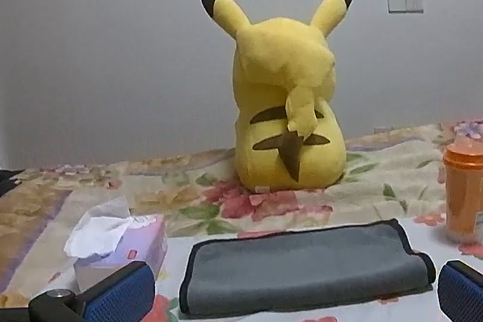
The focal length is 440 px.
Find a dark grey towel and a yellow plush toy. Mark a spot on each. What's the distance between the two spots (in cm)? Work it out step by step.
Dark grey towel: pixel (342, 265), depth ≈ 52.7 cm
Yellow plush toy: pixel (290, 144), depth ≈ 82.6 cm
Difference in the image plane ≈ 17.3 cm
Depth difference = 82.6 − 52.7 = 29.9 cm
Total distance = √(difference in the image plane² + depth difference²) = √(17.3² + 29.9²) = 34.5 cm
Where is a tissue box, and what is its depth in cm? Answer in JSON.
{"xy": [145, 238], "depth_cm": 52.9}
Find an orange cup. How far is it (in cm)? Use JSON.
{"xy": [471, 163], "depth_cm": 55.5}
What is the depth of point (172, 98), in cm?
177.8
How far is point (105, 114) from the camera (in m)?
1.753
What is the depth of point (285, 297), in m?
0.467
